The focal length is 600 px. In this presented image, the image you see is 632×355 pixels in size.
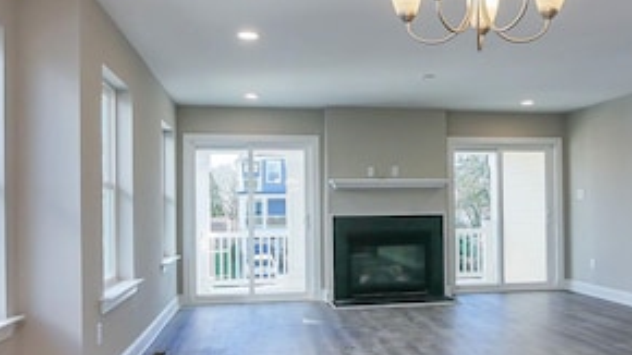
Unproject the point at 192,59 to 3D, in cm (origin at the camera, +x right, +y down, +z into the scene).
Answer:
(-99, -96, 520)

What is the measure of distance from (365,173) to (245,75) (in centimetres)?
225

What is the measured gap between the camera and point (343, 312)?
263 inches

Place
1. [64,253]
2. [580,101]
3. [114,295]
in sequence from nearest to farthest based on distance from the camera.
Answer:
1. [64,253]
2. [114,295]
3. [580,101]

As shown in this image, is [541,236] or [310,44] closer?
[310,44]

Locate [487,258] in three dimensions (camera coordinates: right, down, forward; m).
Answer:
(2.34, 1.10, 7.93)

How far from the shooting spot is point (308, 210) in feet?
24.9

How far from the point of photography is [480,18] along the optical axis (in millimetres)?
2169

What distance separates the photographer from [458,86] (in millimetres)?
6141

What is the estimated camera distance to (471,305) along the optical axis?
6805 mm

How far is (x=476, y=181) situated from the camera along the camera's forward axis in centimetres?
795

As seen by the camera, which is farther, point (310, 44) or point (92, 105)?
point (310, 44)

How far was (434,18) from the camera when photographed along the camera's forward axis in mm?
4127

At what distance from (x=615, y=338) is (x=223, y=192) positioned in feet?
15.3

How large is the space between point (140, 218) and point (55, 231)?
1.71m

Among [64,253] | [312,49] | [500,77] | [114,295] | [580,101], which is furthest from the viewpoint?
[580,101]

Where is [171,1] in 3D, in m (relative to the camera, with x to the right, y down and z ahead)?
(-0.85, -1.06, 3.83)

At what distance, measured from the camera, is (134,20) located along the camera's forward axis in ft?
13.8

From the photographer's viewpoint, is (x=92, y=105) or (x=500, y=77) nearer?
(x=92, y=105)

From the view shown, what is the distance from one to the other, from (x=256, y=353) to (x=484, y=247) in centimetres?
419

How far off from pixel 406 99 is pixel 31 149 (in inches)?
176

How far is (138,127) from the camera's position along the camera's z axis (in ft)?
16.6

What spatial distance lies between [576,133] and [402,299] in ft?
10.5
